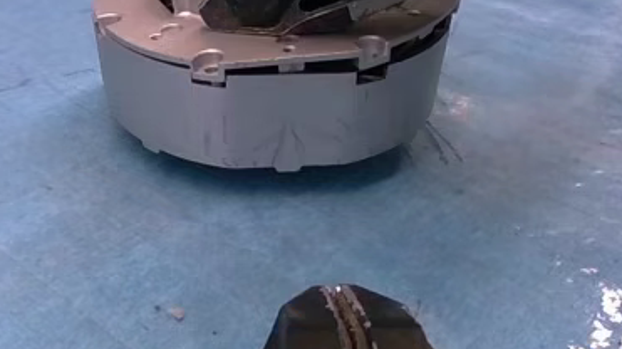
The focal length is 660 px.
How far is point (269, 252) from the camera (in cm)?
14.5
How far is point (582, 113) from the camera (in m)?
0.207
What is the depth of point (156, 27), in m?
0.151
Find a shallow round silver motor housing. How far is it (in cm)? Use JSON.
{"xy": [235, 99], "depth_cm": 14.4}
